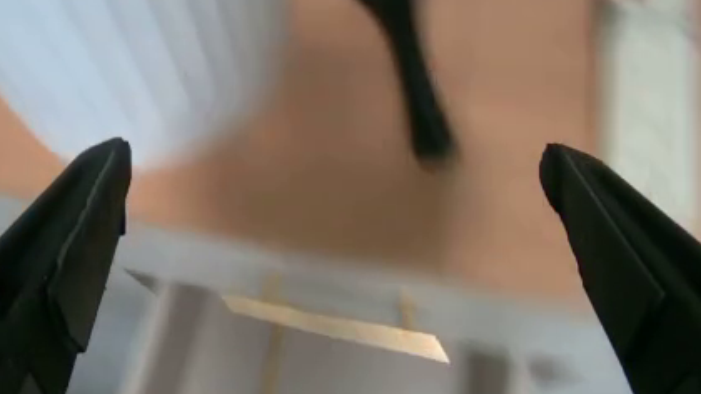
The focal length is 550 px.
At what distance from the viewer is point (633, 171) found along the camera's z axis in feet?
0.865

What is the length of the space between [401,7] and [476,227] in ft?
0.392

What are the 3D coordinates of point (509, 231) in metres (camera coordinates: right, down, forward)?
(0.072, 0.015, 0.259)

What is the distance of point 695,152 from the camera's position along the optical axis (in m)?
0.269

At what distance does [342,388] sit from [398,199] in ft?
1.331

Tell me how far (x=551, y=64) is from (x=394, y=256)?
0.140 meters

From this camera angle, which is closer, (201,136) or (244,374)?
(201,136)

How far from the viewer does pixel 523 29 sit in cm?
31.1

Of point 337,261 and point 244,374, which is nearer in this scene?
point 337,261

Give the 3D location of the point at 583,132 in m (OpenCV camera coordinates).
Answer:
(0.115, -0.032, 0.283)

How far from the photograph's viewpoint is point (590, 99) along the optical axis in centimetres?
29.1

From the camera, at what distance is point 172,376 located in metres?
0.539

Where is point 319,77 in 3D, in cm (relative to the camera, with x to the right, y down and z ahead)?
(-1.7, -6.3, 28.7)

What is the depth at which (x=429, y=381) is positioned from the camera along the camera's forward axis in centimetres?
61.2

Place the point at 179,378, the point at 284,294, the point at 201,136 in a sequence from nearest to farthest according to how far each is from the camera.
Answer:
the point at 201,136
the point at 284,294
the point at 179,378

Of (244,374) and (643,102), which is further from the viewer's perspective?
(244,374)

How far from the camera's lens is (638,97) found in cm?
27.9

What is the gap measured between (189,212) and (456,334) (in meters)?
0.186

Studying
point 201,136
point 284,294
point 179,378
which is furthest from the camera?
point 179,378

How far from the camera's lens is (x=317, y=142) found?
27.2cm

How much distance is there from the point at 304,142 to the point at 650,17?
0.631 ft

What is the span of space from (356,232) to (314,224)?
20 mm

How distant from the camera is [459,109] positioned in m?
0.285
